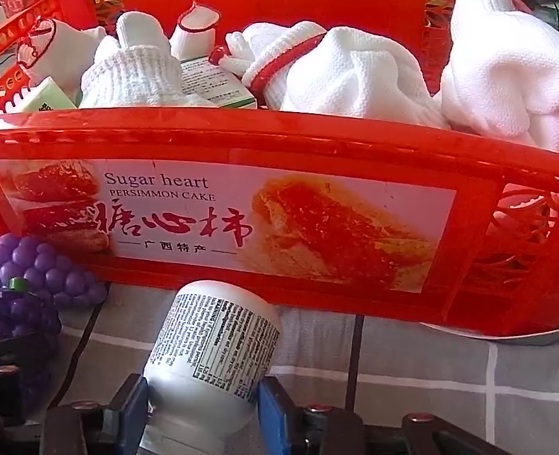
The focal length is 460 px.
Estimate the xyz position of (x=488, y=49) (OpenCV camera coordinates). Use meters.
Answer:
(0.093, -0.078, 0.176)

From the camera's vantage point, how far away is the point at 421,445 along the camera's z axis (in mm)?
77

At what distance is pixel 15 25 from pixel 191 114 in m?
0.248

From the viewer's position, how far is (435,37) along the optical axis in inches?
13.68

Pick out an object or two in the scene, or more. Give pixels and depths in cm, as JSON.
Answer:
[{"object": "basket", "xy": [545, 270], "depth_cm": 18.5}, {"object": "white pill bottle", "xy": [214, 356], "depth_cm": 13.6}]

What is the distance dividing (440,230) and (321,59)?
8.7cm

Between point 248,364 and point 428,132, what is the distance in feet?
0.322

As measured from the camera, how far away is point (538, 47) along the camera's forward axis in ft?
0.523

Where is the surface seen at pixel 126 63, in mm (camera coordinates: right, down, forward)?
(-77, -88, 223)

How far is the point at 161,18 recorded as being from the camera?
1.211 ft

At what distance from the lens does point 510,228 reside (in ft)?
0.587

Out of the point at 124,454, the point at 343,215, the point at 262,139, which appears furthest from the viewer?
the point at 343,215

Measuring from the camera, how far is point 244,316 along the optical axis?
0.477 feet

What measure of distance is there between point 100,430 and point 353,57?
167mm

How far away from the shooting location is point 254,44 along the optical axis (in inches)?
9.83

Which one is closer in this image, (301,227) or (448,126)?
(301,227)

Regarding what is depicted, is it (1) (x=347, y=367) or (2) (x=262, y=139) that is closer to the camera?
(2) (x=262, y=139)

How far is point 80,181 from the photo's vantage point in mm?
199
